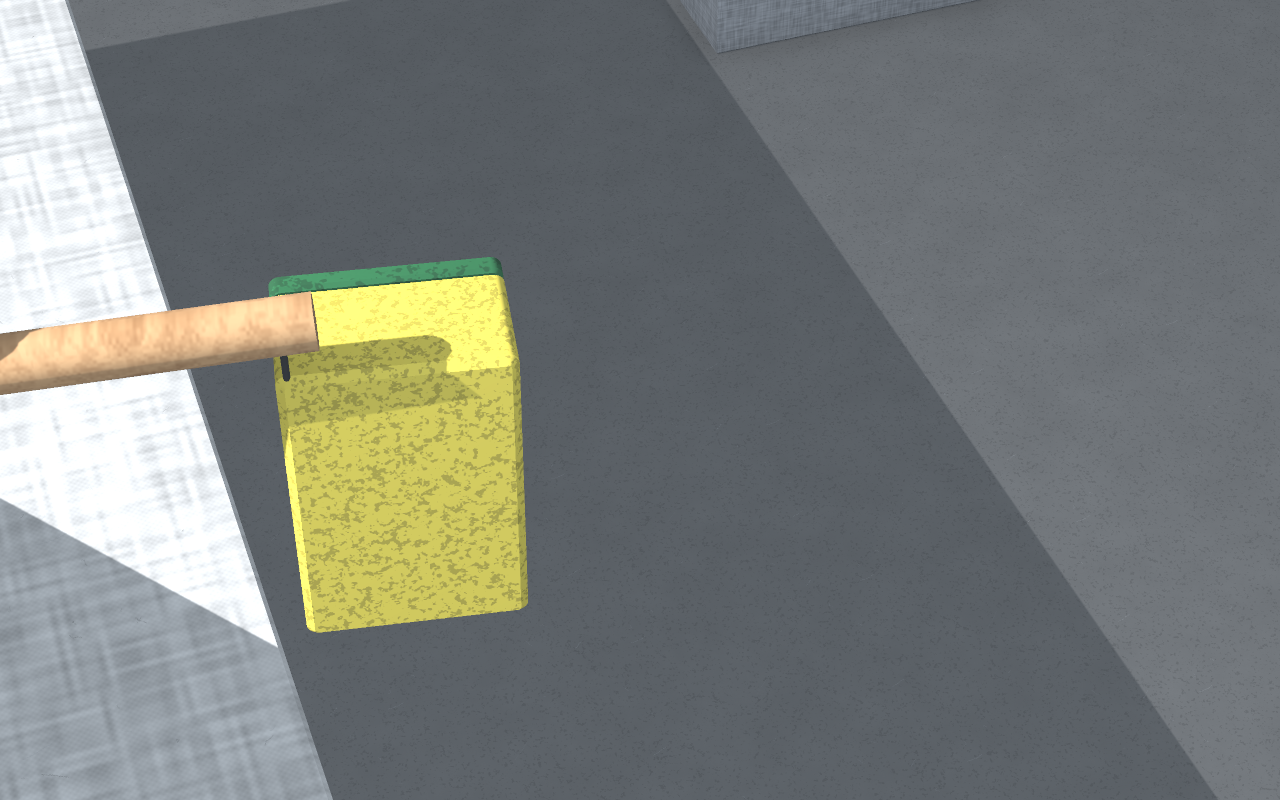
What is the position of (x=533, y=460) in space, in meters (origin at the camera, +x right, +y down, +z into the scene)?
(-0.099, 0.056, 2.117)

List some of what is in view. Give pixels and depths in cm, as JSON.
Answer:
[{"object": "sponge", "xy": [406, 446], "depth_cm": 54.0}]

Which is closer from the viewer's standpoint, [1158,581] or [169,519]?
[169,519]

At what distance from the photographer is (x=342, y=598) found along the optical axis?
571 millimetres

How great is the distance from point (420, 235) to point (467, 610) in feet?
5.936

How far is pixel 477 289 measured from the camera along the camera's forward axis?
0.546 metres

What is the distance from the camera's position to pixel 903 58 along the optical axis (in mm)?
2612

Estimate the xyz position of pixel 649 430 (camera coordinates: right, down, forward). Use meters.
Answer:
(0.009, 0.029, 2.147)

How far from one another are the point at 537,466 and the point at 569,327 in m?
0.201

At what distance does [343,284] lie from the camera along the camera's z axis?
0.548m

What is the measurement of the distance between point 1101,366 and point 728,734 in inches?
23.38

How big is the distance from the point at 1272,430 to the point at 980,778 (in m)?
0.524

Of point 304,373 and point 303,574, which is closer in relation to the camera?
point 304,373

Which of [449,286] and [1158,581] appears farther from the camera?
[1158,581]

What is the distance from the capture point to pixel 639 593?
1.992 metres

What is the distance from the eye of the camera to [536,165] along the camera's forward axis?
2.458 metres

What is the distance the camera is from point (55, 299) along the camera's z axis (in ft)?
3.686

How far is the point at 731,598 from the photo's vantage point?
6.522 feet
